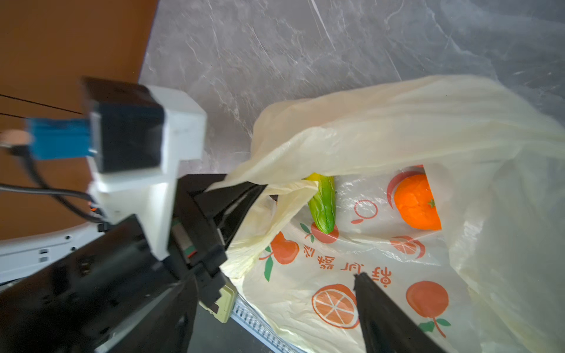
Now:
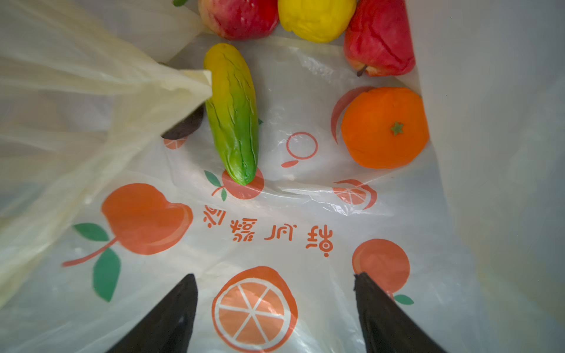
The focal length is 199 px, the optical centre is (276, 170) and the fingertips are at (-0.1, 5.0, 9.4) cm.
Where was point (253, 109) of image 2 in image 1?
[333, 187]
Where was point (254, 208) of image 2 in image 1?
[333, 250]
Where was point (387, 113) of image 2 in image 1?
[423, 194]
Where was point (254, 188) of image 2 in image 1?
[333, 236]
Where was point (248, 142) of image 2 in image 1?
[329, 207]
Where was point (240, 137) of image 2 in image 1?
[325, 204]
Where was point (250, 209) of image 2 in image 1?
[330, 250]
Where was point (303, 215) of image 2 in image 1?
[368, 258]
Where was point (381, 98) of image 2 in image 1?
[418, 184]
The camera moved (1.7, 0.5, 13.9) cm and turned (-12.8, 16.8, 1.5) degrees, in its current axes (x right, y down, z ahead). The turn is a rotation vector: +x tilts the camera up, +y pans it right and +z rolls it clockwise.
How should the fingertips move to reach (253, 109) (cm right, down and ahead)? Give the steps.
Same point in image 1: (333, 187)
Lens distortion: small, but non-square pixels can throw off triangulation
Estimated depth ≈ 18.2 cm
Right of the camera ≈ -2.1 cm
Down from the camera ≈ -5.2 cm
From the fingertips = (right, down, depth) - fingertips = (-2.1, -5.2, 18.2) - (-0.1, 5.0, 9.4) = (-2.0, -10.2, 8.8) cm
Between the fingers? no
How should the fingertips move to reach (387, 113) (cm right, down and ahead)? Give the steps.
Same point in image 1: (423, 194)
Lens distortion: small
Corrected for the turn = (423, 194) rotated by (12.8, -16.8, -1.5) degrees = (347, 146)
Shift in x = 347 - 387 = -40 px
Pixels from centre = 347 - 276 = 71 px
Depth = (focal length × move right - pixels from centre × move ahead) / shift = (199 × 1.7 - 71 × 13.9) / (-40) = (338.3 - 986.9) / (-40) = -648.6 / (-40) = 16.2 cm
Right of the camera ≈ 9.1 cm
Down from the camera ≈ -4.4 cm
From the fingertips = (right, down, depth) - fingertips = (9.1, -4.4, 16.2) - (-0.1, 5.0, 9.4) = (9.2, -9.4, 6.8) cm
Between the fingers? no
